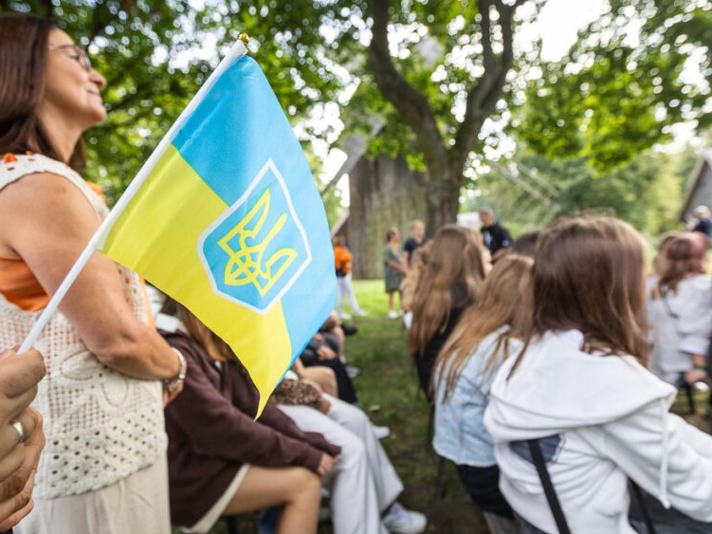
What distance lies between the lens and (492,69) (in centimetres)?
619

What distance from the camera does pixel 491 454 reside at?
2.04 m

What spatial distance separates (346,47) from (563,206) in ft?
82.9

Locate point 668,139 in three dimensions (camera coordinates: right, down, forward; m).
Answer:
(5.98, -2.43, 9.34)

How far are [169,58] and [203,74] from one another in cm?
52

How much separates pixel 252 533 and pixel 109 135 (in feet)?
23.1

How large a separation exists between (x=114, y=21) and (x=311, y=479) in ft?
20.4

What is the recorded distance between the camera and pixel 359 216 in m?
20.1

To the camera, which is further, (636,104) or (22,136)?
(636,104)

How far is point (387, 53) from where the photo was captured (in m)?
5.70

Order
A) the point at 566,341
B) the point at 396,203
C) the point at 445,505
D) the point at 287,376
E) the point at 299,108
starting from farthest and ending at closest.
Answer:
the point at 396,203 → the point at 299,108 → the point at 445,505 → the point at 287,376 → the point at 566,341

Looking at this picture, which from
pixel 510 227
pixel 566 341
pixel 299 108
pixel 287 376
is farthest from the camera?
pixel 510 227

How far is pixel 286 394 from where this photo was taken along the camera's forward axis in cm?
240

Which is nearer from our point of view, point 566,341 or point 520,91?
point 566,341

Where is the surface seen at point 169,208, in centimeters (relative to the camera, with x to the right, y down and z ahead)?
(-35, -11, 79)

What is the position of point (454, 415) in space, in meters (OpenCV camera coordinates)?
(0.47, 0.72, 2.17)

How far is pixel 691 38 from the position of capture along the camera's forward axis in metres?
6.83

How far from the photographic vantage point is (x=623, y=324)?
1.74 m

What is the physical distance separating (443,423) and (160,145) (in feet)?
6.37

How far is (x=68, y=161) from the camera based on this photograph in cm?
131

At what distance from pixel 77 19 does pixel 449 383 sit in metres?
6.18

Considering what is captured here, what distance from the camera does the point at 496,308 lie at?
239 centimetres

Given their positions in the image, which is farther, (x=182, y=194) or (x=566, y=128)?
(x=566, y=128)
